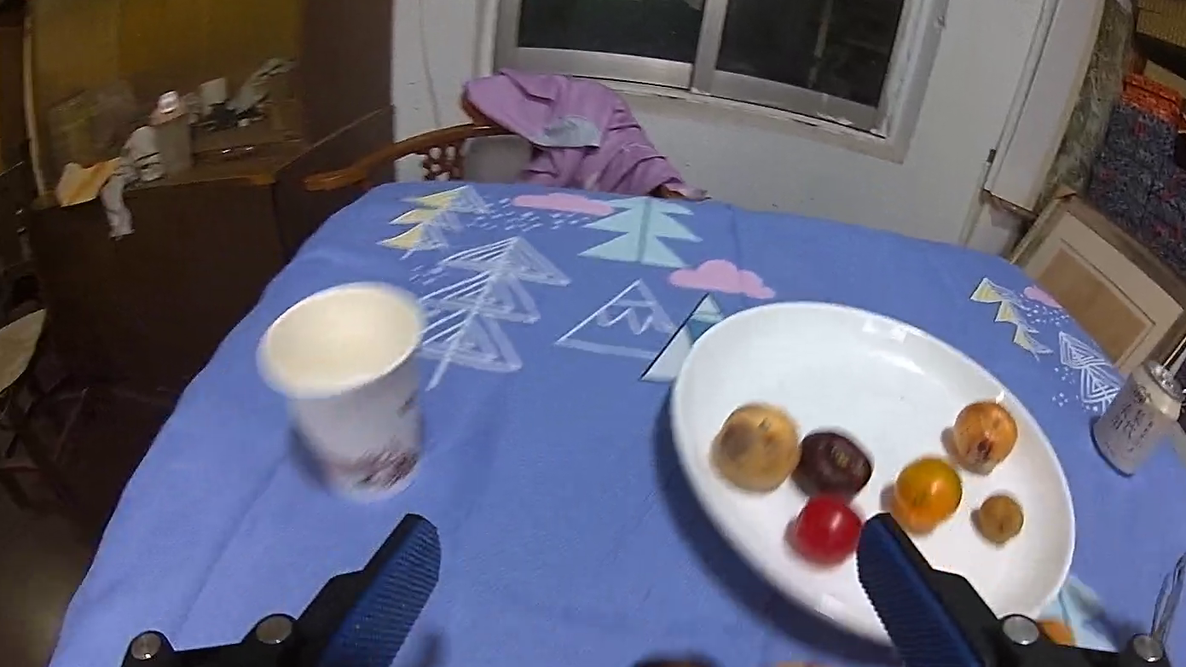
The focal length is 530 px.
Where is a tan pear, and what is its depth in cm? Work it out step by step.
Pixel: (754, 447)
Opposite edges: (733, 486), (781, 411)
Span in pixels = sqrt((781 - 733)^2 + (486 - 411)^2) = 89 px
True span: about 4.4 cm
Depth = focal length * true span / span in pixels = 530 * 4.4 / 89 = 26.2 cm
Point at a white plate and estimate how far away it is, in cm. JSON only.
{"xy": [868, 342], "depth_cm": 35.6}
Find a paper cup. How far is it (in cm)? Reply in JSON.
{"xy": [348, 394], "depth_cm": 17.7}
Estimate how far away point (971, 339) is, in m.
0.43
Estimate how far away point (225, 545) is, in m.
0.18
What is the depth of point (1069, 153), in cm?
111.7
